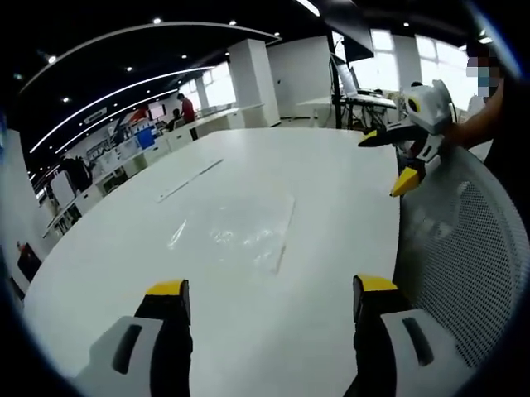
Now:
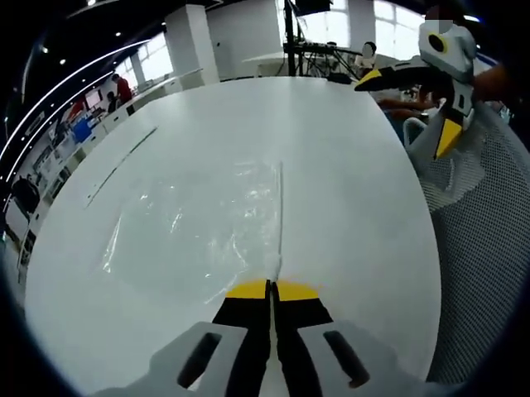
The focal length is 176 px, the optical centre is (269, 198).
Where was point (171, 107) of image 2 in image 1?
[234, 144]
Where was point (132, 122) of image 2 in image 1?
[199, 149]
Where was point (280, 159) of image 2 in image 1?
[299, 198]
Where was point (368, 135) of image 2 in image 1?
[371, 184]
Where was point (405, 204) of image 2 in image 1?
[375, 234]
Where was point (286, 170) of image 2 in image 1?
[300, 206]
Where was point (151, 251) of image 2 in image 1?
[208, 237]
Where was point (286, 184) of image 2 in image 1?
[297, 214]
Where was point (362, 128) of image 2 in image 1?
[368, 179]
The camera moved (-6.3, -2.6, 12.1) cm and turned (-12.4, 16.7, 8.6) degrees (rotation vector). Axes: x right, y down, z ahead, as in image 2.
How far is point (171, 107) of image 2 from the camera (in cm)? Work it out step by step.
Match in image 1: (234, 144)
Lens distortion: too large to triangulate
Depth by eye ≈ 53.4 cm
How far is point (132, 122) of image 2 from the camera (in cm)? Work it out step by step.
Match in image 1: (199, 149)
Lens distortion: too large to triangulate
Depth by eye ≈ 58.4 cm
